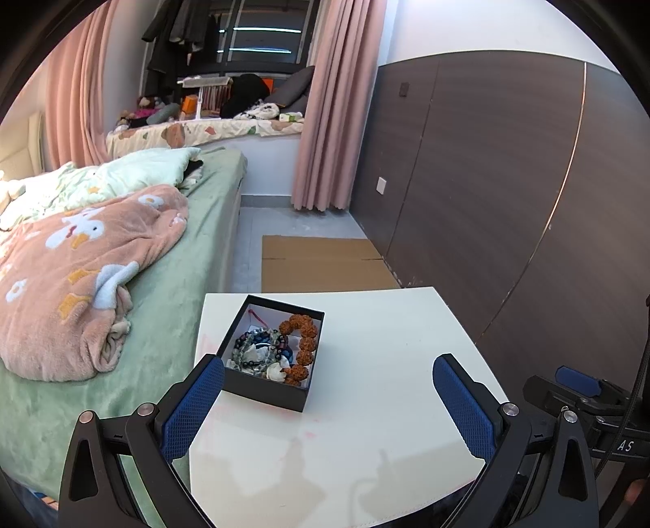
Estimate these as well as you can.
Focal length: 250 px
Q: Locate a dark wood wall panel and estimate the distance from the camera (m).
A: (507,183), 0.58 m
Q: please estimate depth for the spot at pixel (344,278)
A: 1.22 m
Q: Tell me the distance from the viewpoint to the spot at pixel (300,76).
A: 1.40 m
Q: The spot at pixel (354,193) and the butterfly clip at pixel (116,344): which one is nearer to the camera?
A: can't see any butterfly clip
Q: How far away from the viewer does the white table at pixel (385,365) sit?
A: 0.33 m
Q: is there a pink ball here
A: no
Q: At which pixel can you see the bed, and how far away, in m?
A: (170,293), 0.37 m
